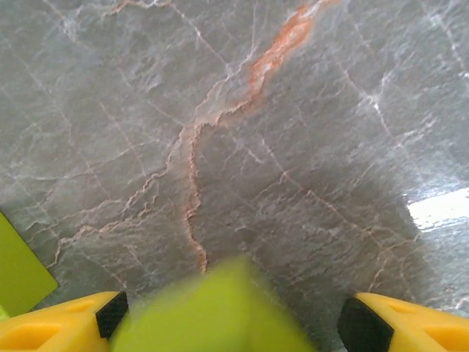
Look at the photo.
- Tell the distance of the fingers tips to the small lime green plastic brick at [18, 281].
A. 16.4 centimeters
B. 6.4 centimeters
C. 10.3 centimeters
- B. 6.4 centimeters
